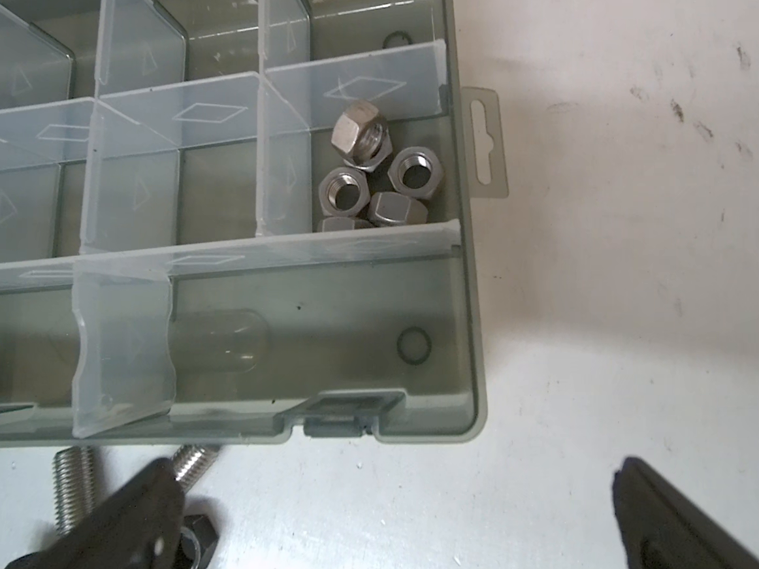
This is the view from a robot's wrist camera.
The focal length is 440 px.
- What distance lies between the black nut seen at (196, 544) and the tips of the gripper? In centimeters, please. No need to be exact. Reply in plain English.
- Measured at the fingertips, my distance to the black nut seen at (196, 544) is 14 centimetres.
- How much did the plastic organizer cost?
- The photo can't tell how much the organizer cost.
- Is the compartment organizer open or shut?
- Open
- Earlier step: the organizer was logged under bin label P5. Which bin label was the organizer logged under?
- The organizer was logged under bin label P5.
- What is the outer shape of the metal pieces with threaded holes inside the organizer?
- Hexagonal
